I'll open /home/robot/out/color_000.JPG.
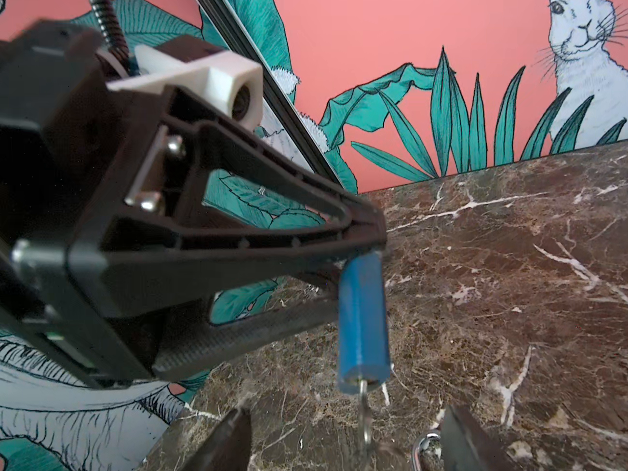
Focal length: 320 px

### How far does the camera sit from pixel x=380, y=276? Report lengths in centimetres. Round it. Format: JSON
{"answer_cm": 10}

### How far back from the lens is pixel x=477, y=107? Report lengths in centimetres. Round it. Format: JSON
{"answer_cm": 50}

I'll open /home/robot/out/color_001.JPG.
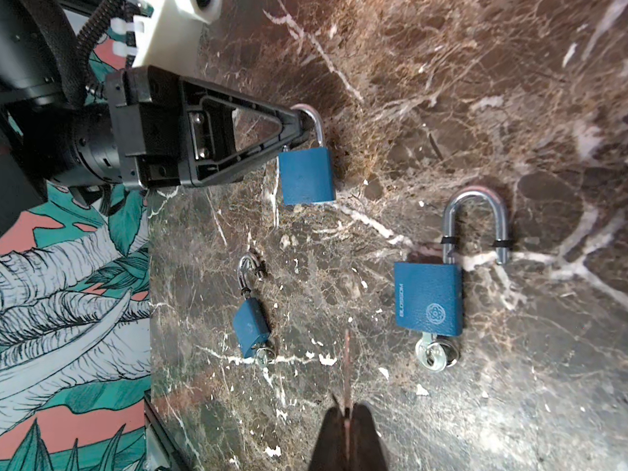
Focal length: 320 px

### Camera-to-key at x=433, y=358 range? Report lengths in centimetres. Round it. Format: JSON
{"answer_cm": 17}

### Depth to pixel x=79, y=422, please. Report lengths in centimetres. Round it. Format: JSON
{"answer_cm": 68}

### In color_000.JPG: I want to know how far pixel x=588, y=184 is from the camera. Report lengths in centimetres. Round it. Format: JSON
{"answer_cm": 36}

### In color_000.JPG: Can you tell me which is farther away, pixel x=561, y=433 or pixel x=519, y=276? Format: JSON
{"answer": "pixel x=519, y=276"}

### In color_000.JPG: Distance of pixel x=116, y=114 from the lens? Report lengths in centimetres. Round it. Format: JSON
{"answer_cm": 10}

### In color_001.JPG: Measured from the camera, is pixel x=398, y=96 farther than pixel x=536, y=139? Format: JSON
{"answer": true}

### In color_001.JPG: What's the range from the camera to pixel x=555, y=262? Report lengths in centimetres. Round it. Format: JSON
{"answer_cm": 13}

